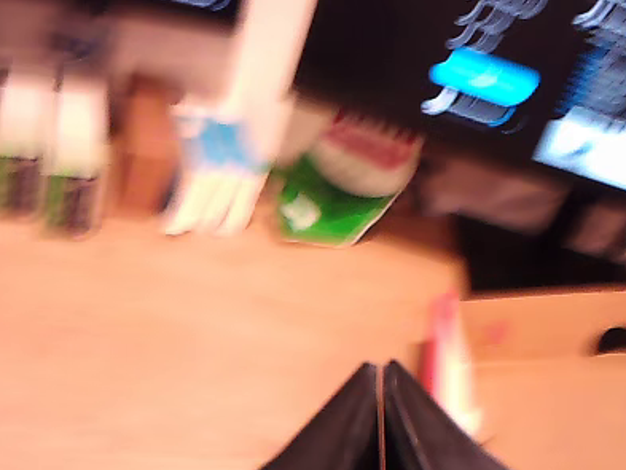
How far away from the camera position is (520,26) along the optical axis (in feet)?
1.596

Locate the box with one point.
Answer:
(448, 352)

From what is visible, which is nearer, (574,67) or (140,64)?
(574,67)

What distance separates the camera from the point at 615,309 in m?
0.451

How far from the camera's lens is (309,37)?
0.501 metres

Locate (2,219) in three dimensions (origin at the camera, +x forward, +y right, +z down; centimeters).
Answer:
(48.7, -20.2, -1.0)

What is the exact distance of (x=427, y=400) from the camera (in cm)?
11.2

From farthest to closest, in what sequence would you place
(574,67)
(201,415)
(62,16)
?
(62,16) → (574,67) → (201,415)

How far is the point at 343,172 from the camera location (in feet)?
2.046

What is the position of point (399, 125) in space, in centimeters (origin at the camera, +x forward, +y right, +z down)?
(52.2, 6.3, -8.1)

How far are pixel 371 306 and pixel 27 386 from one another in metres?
0.239

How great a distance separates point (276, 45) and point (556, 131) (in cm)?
24.4

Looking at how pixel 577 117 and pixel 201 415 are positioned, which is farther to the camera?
pixel 577 117

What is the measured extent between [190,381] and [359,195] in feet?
0.844

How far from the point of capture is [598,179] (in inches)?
20.63

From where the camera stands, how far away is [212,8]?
546mm

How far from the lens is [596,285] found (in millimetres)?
640

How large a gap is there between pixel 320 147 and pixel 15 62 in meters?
0.252
